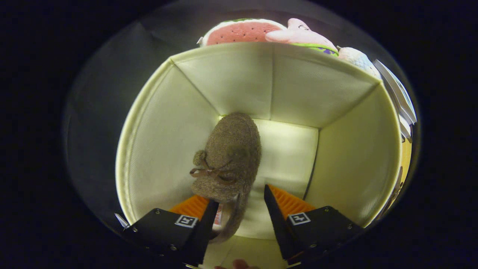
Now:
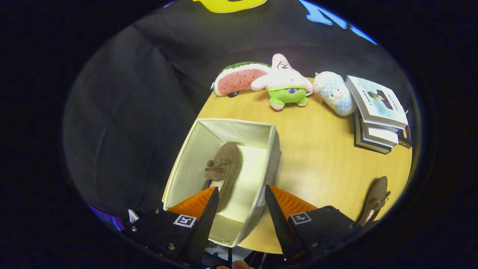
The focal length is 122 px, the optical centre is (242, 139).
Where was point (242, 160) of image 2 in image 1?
[261, 148]
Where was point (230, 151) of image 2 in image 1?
[242, 130]
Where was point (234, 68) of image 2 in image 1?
[236, 21]
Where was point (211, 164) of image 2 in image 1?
[203, 159]
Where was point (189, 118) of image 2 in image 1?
hidden
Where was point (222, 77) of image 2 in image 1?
[217, 29]
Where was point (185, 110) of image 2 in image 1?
hidden
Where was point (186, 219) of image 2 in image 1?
on the gripper
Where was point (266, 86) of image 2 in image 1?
[289, 40]
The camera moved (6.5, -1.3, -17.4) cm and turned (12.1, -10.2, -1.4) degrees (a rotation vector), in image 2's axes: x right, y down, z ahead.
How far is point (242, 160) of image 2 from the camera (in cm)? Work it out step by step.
In image 1: (261, 148)
Lens distortion: small
With the camera's turn undone = (261, 148) rotated by (-12.1, 10.2, 1.4) degrees = (285, 177)
Shift in x = 285 − 242 = 43 px
Pixels from centre = 285 − 242 = 43 px
Depth = (focal length × move right − pixels from centre × move ahead) ÷ shift = (122 × 6.5 − 43 × (-17.4)) ÷ 43 = (793 − (-748.2)) ÷ 43 = 1541.2 ÷ 43 = 35.8 cm
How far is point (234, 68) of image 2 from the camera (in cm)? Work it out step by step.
In image 1: (236, 21)
Lens distortion: too large to triangulate
Estimated depth ≈ 42.0 cm
